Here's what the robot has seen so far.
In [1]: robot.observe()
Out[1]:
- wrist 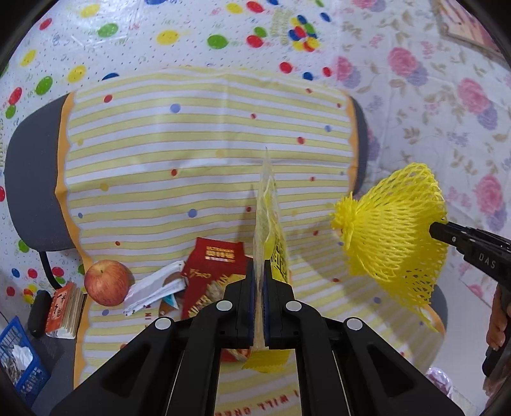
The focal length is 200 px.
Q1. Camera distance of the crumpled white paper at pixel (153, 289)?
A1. 24.4 centimetres

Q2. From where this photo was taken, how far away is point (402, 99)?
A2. 39.8 centimetres

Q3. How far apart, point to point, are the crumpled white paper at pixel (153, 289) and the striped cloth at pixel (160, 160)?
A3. 18.5 centimetres

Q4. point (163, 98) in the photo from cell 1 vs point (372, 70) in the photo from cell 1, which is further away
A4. point (372, 70) in the photo from cell 1

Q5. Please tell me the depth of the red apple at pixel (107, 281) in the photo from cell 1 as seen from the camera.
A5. 21.9 centimetres

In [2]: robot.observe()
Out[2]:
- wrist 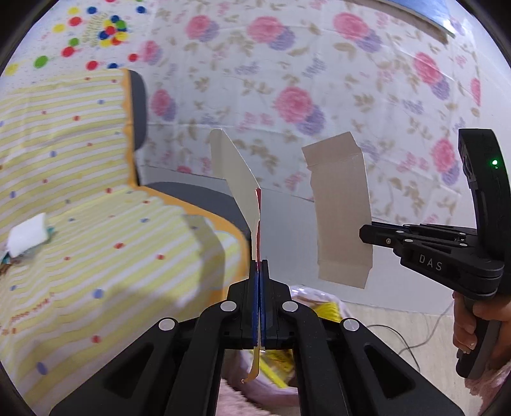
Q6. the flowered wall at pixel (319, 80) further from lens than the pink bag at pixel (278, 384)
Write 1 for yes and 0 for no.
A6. 1

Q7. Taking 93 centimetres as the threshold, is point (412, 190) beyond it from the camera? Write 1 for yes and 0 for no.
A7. 0

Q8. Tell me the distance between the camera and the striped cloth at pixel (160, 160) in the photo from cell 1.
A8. 24.3 centimetres

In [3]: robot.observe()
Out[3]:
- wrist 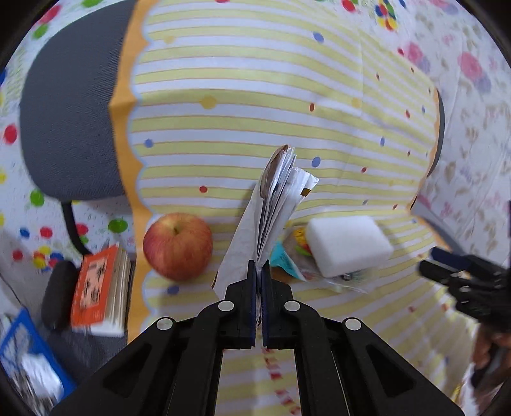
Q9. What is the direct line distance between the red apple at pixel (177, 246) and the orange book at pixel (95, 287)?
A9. 11.7 centimetres

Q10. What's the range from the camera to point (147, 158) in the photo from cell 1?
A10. 23.4 centimetres

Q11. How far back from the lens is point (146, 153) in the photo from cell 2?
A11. 71.8 centimetres

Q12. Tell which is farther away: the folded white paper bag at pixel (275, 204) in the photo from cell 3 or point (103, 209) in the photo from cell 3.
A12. point (103, 209) in the photo from cell 3

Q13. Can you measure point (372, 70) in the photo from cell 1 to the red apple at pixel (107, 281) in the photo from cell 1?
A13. 87.8 centimetres

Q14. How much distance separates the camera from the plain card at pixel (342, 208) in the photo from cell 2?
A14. 19.7 centimetres

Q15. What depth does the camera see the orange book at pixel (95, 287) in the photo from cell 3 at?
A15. 15.3 centimetres

